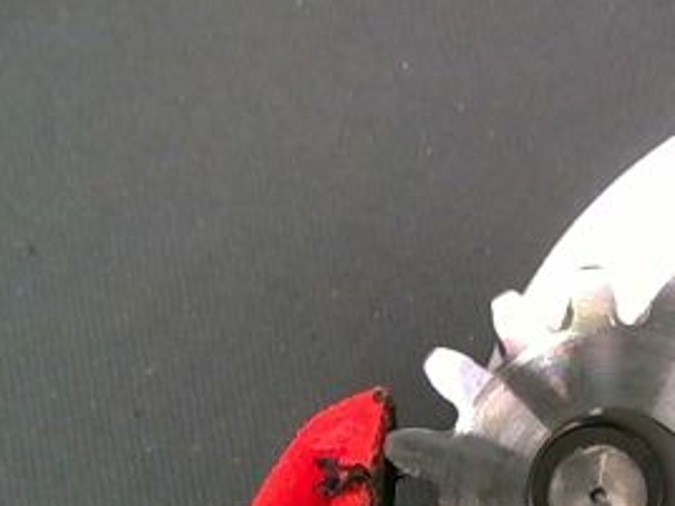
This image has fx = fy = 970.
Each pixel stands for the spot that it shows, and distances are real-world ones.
- Q: distance between pixel x=527, y=285 and pixel x=467, y=436?
- 6.0 cm.
- Taking depth into account, what's the distance between pixel x=522, y=429 and pixel x=578, y=497?
- 0.8 cm.
- Taking 6 cm as the threshold, is pixel x=580, y=504 beyond it from the camera?
- Yes.
- Okay, pixel x=285, y=419 versus pixel x=578, y=497: which one's closer to the camera?
- Pixel x=578, y=497.
